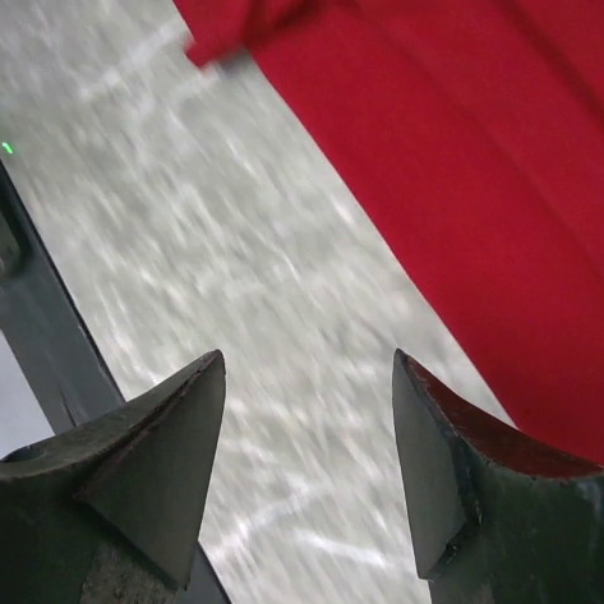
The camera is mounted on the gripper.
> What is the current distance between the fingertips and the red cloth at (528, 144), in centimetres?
10.4 centimetres
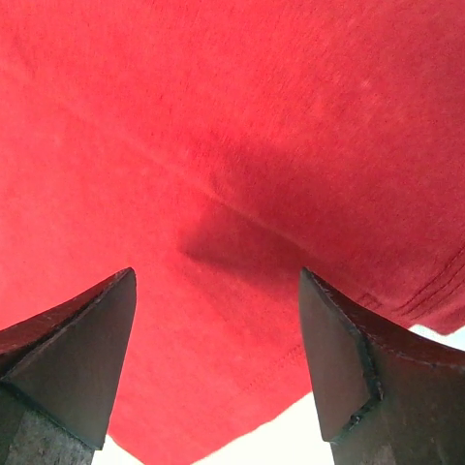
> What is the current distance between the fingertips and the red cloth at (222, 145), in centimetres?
5.1 centimetres
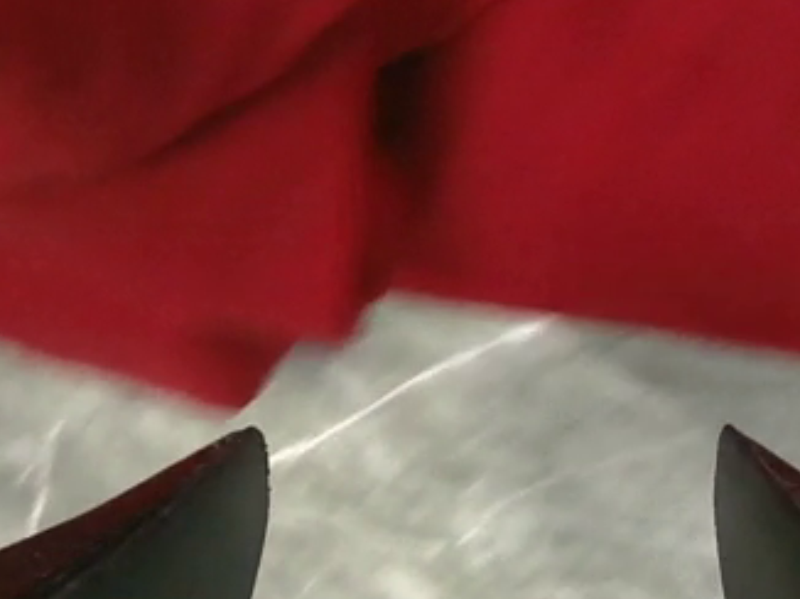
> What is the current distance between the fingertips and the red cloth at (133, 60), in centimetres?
7.5 centimetres
